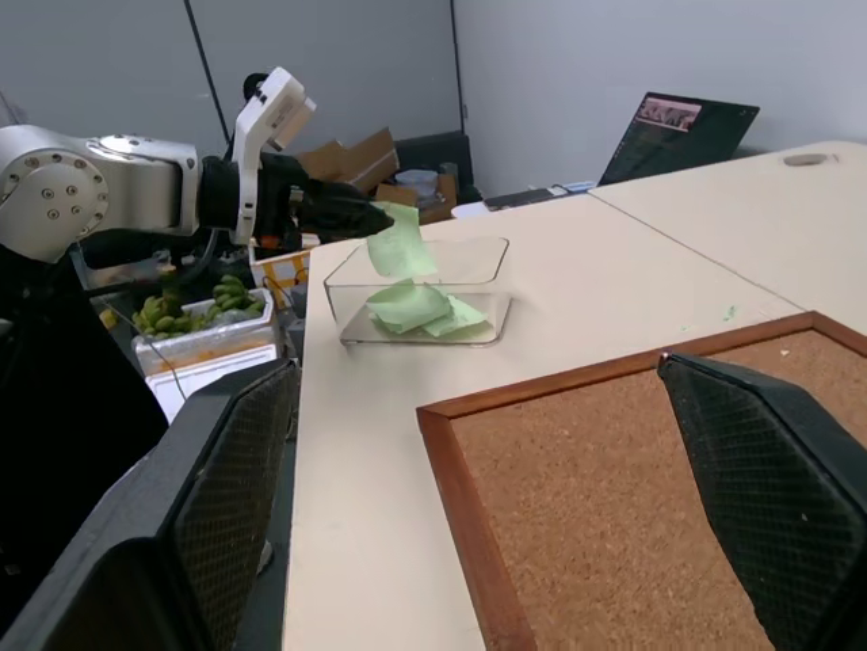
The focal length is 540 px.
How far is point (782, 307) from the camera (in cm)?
41.6
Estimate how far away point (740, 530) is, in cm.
7.7
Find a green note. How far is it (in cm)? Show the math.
Pixel: (398, 251)
Edge pixels: (367, 244), (421, 235)
Apparent span = √((421 − 367)² + (244 − 235)²) = 55 px
Actual span ≈ 4.9 cm
Depth = focal length × actual span ÷ apparent span = 540 × 4.9 ÷ 55 = 48.1 cm
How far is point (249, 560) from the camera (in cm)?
7.5
